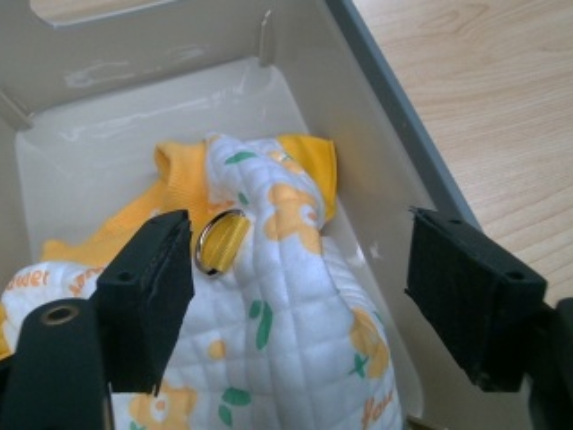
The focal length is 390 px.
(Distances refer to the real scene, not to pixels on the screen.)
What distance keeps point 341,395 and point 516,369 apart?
50 millimetres

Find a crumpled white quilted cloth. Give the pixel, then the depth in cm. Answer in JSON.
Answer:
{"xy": [303, 296], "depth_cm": 11.2}

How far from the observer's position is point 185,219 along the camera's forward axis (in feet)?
0.320

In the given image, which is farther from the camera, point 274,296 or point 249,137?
point 249,137

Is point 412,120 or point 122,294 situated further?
point 412,120

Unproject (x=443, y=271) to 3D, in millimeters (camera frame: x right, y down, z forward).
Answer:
(35, 13, 89)

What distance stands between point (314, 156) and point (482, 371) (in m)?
0.152

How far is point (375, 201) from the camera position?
0.192 metres

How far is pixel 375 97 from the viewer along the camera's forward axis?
6.59 inches

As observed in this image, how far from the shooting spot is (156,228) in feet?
0.292

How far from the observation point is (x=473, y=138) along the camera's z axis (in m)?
0.260

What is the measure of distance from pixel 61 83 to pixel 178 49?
72 millimetres

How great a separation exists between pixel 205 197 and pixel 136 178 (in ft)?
0.258

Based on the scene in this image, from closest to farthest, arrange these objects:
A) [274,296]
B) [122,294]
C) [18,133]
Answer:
[122,294] < [274,296] < [18,133]

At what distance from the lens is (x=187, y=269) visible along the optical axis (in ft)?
0.319

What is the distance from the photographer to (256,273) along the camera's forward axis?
0.399 feet

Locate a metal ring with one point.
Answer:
(215, 244)

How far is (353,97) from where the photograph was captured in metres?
0.183

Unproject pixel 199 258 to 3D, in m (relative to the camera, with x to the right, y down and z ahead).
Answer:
(-0.030, 0.015, 0.134)
